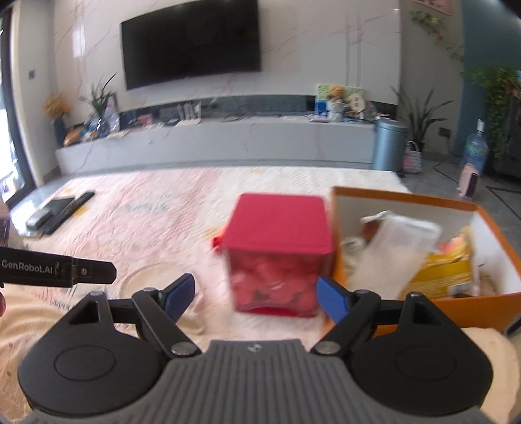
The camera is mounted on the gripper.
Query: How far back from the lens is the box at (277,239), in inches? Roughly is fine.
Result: 10 in
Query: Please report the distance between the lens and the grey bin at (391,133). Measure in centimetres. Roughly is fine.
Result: 144 cm
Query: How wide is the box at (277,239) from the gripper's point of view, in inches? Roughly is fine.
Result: 5 in
